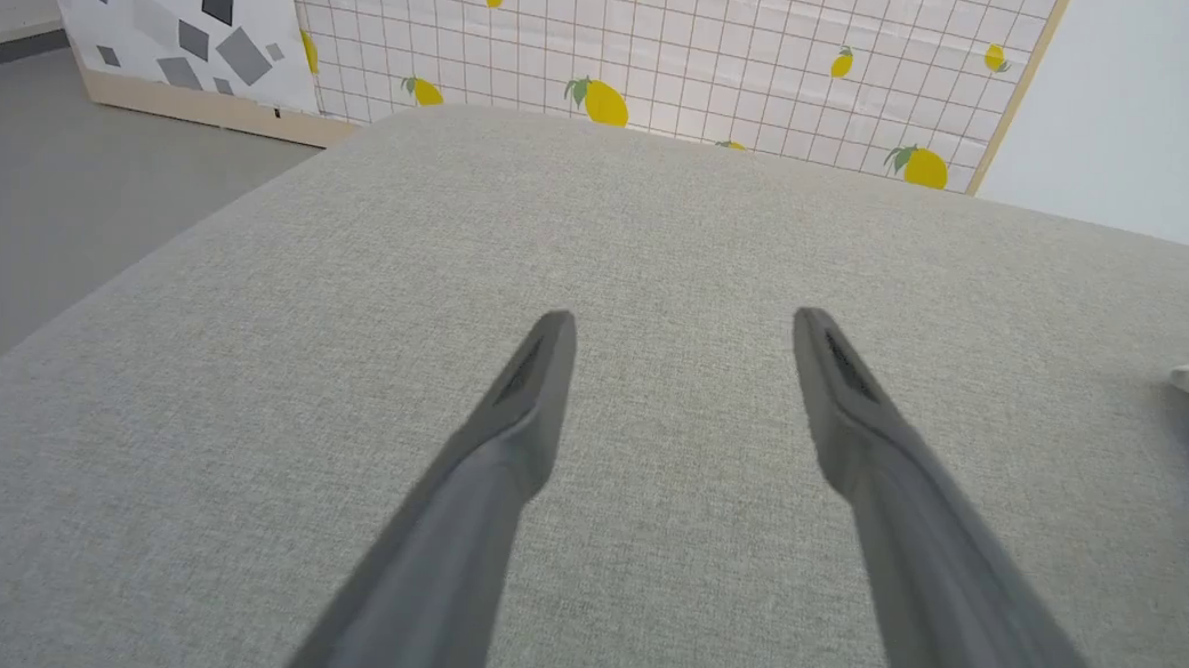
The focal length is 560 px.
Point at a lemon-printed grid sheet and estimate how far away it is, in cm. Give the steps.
Pixel: (809, 30)
Endpoints: (306, 44), (1035, 44)
Size in pixels = 1035 - 306 = 729 px
True size ~ 128.0 cm
Depth = focal length * true size / size in pixels = 560 * 128.0 / 729 = 98.3 cm
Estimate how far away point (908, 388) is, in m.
0.281
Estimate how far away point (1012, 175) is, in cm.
113.5
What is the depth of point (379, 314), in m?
0.278
